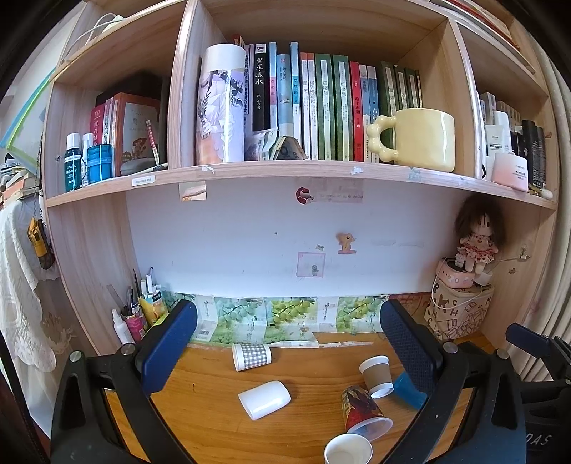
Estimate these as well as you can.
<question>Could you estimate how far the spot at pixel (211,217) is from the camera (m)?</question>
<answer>0.546</answer>
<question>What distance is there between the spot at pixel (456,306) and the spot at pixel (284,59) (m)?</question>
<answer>0.682</answer>
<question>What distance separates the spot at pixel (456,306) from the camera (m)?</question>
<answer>0.432</answer>
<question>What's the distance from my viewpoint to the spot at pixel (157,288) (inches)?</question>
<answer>22.3</answer>
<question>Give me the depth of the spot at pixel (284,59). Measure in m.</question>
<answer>0.289</answer>
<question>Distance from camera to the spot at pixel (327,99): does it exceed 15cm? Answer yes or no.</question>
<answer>yes</answer>
